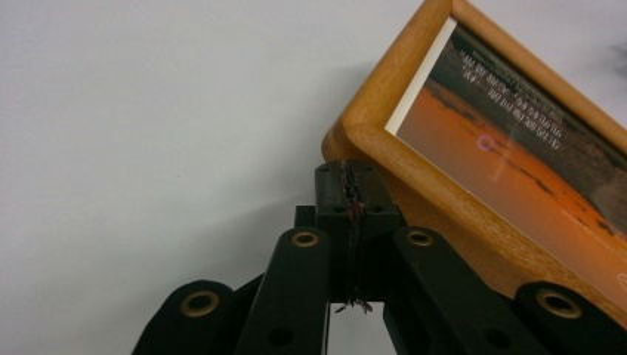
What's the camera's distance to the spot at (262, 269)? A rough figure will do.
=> 13cm
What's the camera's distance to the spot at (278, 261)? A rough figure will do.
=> 7cm
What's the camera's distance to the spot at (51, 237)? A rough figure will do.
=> 12cm
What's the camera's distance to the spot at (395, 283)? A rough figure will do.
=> 7cm
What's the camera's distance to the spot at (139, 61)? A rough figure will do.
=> 18cm
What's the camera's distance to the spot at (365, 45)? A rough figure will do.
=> 22cm
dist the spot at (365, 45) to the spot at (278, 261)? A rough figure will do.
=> 20cm
